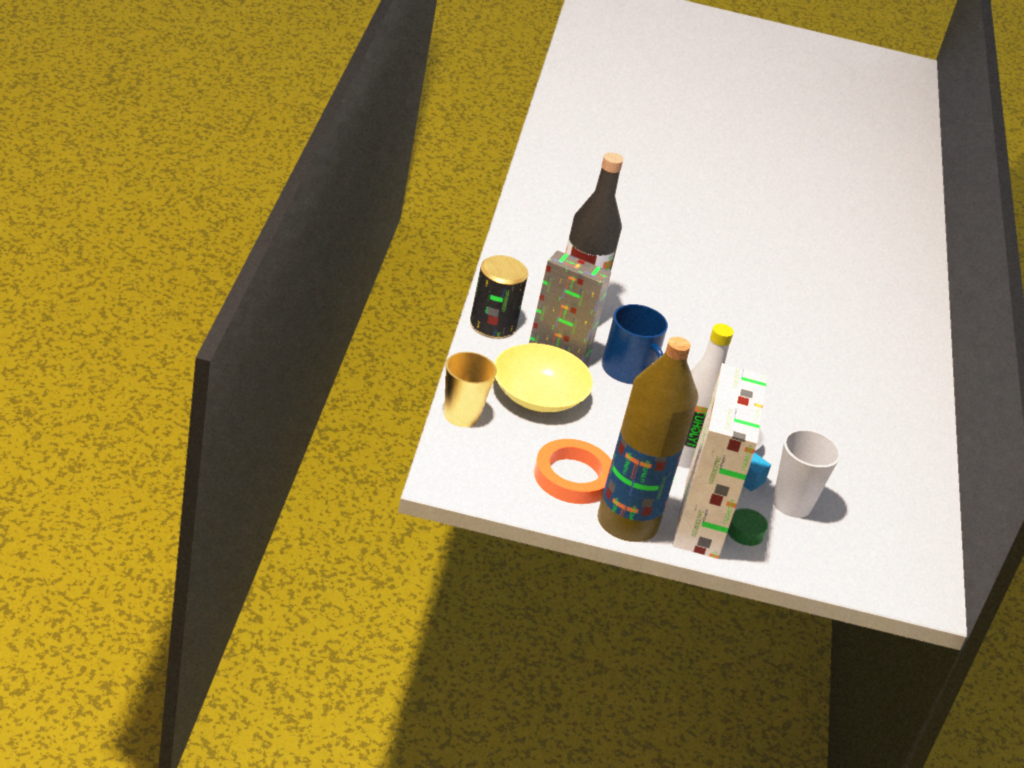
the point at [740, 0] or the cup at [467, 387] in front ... the cup at [467, 387]
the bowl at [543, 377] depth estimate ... 2.78 m
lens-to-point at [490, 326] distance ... 2.82 m
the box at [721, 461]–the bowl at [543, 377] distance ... 0.43 m
